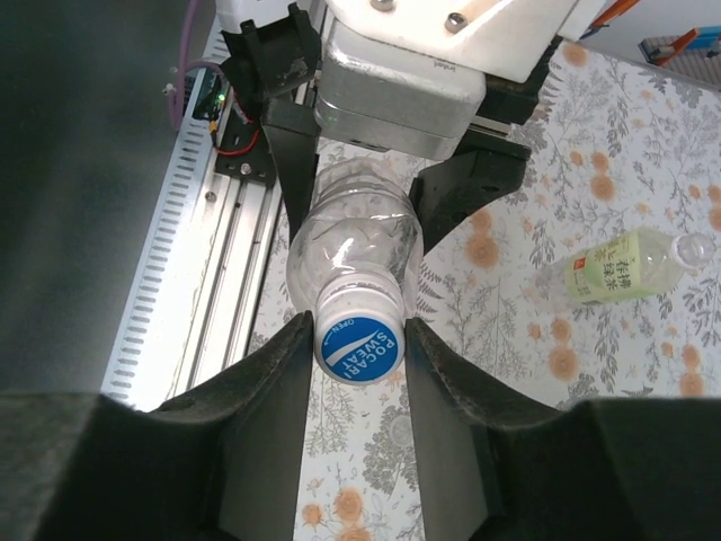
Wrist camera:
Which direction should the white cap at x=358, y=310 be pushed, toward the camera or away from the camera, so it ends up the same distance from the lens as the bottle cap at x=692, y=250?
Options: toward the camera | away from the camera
away from the camera
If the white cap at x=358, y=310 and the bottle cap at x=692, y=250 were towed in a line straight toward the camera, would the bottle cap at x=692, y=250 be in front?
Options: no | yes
no
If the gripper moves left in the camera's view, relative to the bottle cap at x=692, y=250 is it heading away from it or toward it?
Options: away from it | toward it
away from it
